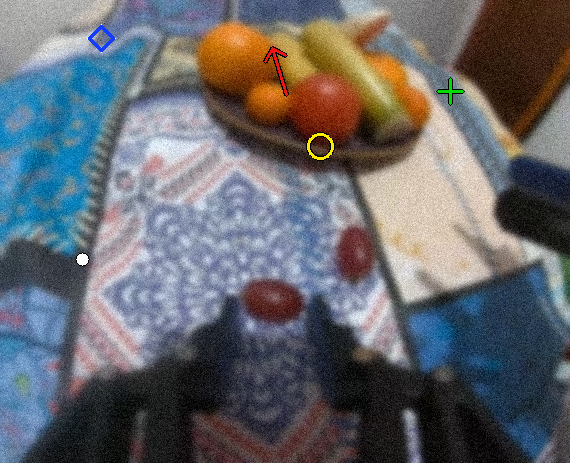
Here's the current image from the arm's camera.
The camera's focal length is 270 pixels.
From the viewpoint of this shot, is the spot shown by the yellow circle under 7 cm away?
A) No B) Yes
A)
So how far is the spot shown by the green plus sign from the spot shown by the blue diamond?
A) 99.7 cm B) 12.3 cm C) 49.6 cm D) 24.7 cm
C)
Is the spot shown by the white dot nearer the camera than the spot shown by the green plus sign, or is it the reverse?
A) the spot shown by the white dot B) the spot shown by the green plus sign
A)
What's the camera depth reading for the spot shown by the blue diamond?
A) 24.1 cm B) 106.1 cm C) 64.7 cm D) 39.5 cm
A)
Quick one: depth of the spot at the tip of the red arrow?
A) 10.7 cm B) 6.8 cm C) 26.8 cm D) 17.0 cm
D)
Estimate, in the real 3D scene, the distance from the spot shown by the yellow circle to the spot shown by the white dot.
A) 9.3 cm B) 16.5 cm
B)
